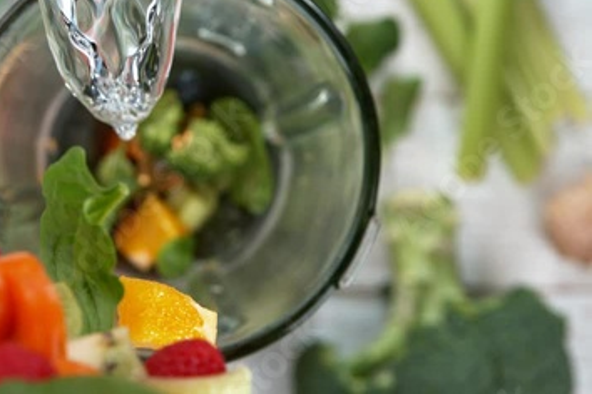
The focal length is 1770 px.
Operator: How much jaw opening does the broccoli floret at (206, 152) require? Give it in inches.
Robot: I'd say 1.2 inches.
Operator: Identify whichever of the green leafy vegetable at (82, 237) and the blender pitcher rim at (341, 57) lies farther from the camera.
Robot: The blender pitcher rim.
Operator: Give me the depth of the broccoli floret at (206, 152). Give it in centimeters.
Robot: Close to 72.0 centimeters.
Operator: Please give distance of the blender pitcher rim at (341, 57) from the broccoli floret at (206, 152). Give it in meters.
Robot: 0.092 meters
